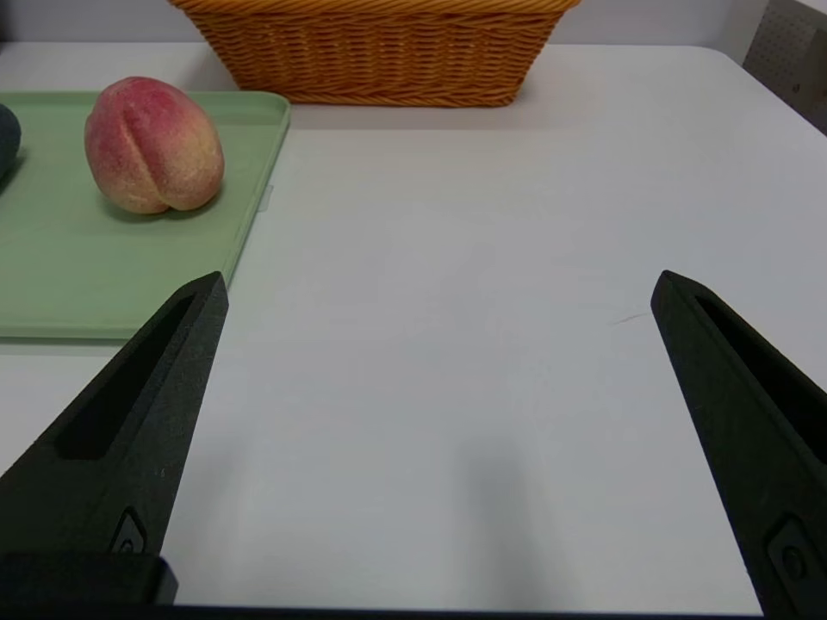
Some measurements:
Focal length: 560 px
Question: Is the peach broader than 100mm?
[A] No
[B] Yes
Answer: A

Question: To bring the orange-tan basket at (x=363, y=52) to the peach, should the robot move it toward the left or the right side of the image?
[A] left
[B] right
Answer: A

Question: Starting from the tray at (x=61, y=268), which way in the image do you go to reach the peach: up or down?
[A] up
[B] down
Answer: A

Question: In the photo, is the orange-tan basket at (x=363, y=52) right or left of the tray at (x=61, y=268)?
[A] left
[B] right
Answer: B

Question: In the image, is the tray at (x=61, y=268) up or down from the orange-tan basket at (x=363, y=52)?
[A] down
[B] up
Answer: A

